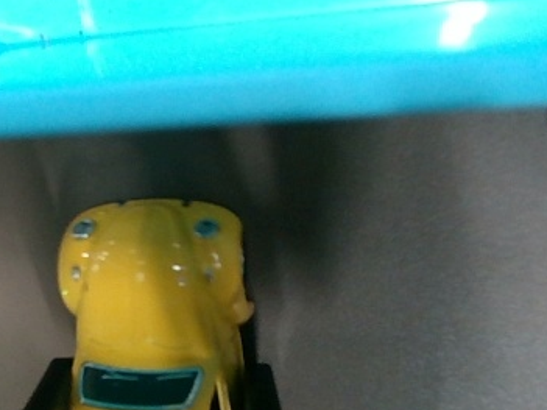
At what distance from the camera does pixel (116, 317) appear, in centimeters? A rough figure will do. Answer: 14 centimeters.
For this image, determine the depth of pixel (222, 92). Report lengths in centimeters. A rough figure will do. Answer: 13 centimeters.
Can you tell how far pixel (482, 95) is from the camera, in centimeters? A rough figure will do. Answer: 12 centimeters.
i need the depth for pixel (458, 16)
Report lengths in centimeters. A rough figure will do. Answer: 13 centimeters.
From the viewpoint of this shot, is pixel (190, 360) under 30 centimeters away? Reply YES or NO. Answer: YES.
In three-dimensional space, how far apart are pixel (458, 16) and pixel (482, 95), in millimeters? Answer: 24 millimeters.
